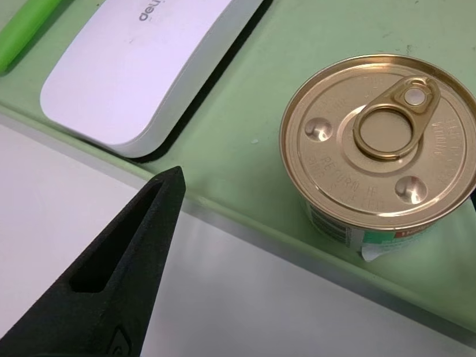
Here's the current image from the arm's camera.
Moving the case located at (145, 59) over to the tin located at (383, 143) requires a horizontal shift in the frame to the right.
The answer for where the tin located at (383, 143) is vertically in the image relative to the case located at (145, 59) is down.
